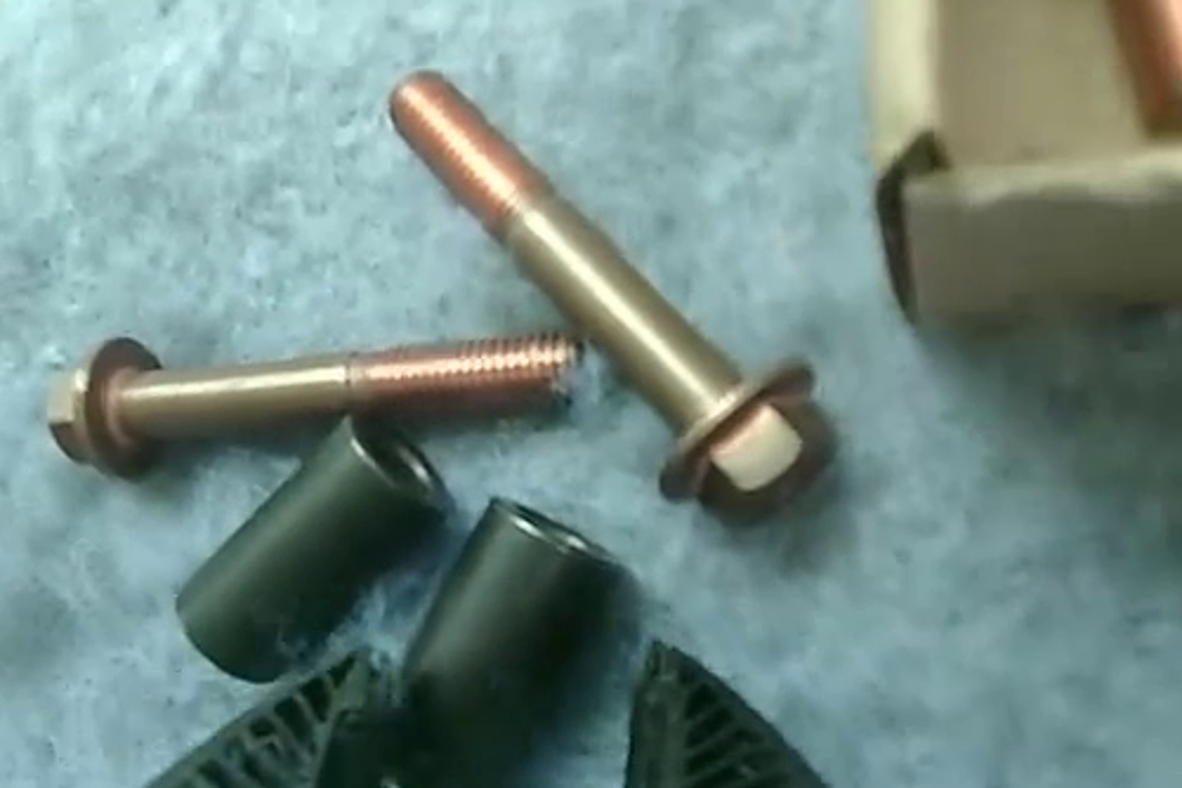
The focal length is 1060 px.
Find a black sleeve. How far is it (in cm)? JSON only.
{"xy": [501, 621], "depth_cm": 12.0}
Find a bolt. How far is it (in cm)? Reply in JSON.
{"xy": [314, 385], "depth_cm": 14.0}
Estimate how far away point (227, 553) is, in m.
0.137
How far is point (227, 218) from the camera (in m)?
0.159
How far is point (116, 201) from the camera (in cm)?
16.8
